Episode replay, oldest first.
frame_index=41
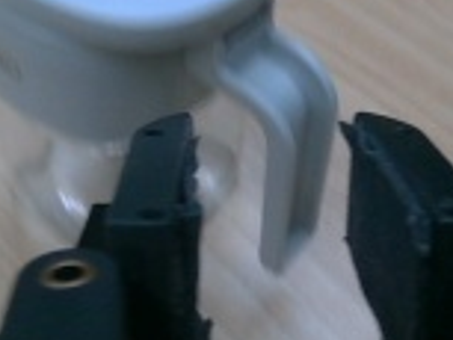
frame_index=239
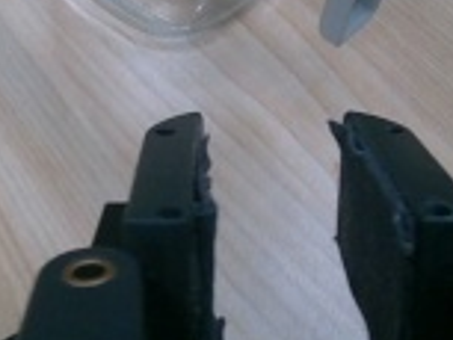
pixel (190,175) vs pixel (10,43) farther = pixel (10,43)
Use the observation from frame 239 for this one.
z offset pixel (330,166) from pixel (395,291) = 113 millimetres
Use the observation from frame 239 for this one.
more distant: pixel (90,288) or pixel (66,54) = pixel (66,54)
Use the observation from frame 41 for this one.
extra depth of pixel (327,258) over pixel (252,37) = 75 millimetres
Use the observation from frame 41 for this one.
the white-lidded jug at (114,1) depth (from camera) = 132 millimetres
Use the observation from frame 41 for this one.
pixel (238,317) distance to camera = 213 millimetres
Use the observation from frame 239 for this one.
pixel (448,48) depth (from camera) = 221 millimetres
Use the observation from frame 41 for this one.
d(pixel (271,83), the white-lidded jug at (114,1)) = 44 millimetres
